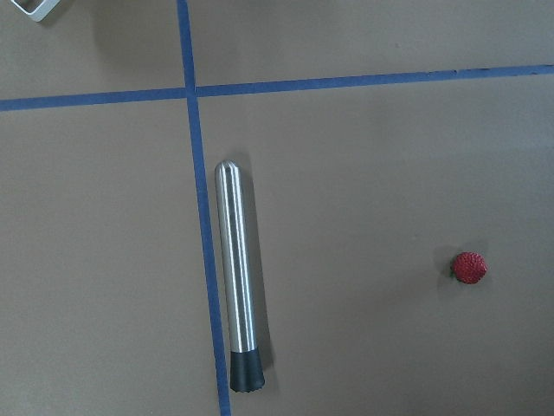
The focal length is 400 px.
straight-line distance the steel muddler near (237, 278) to the spot at pixel (416, 383): 21 cm
the spot at pixel (273, 150) / the spot at pixel (479, 81) distance: 23 cm
the steel muddler near (237, 278) depth from viewpoint: 37 cm
the spot at pixel (479, 81) depth from viewpoint: 41 cm
the spot at pixel (32, 73) observed depth: 36 cm
the spot at pixel (336, 126) camera distance: 40 cm
the spot at pixel (217, 354) depth (from camera): 38 cm
d(the spot at pixel (217, 354), the spot at pixel (32, 73)): 31 cm
